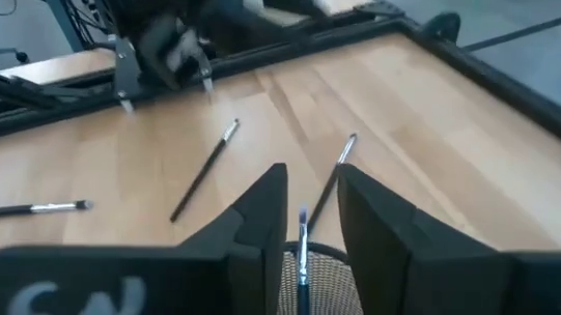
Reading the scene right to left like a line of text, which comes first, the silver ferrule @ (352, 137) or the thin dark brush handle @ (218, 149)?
the silver ferrule
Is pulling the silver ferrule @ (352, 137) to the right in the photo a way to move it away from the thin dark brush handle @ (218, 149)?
yes
